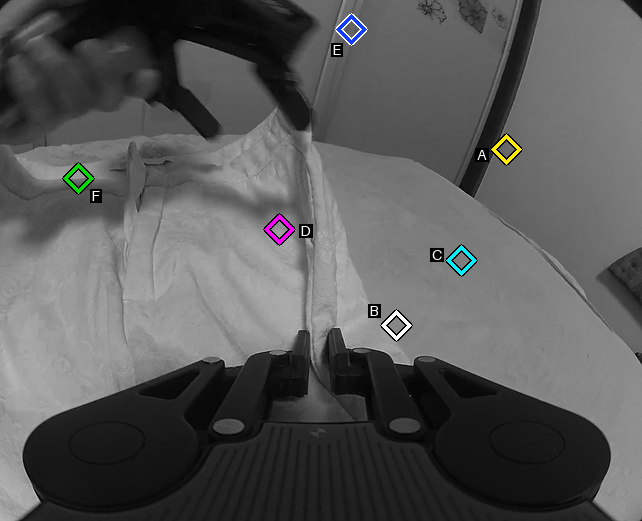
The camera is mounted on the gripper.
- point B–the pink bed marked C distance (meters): 0.122
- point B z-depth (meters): 0.168
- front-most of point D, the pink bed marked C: point D
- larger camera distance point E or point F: point E
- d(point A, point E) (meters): 0.723
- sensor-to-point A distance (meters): 0.917
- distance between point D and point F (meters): 0.208
